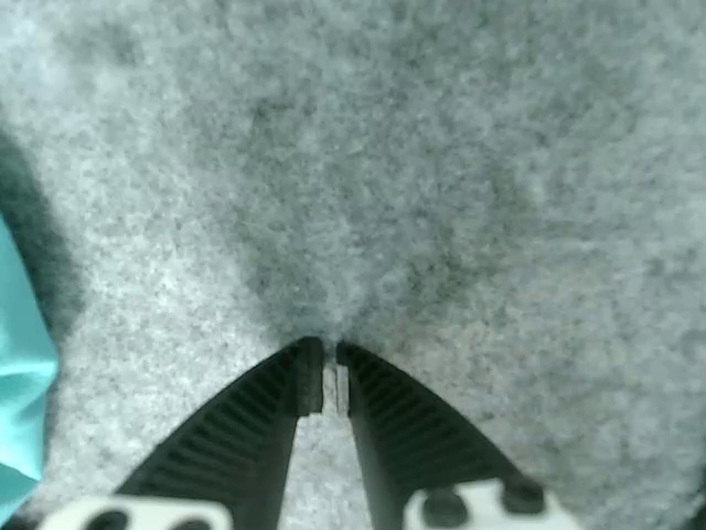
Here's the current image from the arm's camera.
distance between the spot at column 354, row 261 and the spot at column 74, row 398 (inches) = 3.7
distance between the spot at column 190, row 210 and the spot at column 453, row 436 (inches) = 3.4
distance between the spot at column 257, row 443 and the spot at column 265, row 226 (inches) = 2.4
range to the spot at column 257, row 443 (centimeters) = 9.5
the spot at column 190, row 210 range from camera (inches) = 5.3
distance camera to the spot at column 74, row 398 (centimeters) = 15.2
